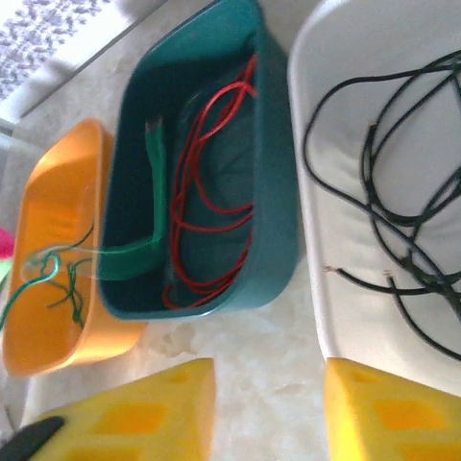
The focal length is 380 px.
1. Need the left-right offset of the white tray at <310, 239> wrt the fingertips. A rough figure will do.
Right: 0.02 metres
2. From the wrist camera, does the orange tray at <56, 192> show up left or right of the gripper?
Left
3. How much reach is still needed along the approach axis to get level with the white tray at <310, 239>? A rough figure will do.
Approx. 0.10 metres
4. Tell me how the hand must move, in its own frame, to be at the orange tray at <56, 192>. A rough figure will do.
Left: 0.25 metres, down: 0.08 metres and forward: 0.36 metres
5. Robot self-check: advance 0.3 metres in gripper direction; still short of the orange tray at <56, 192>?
Yes
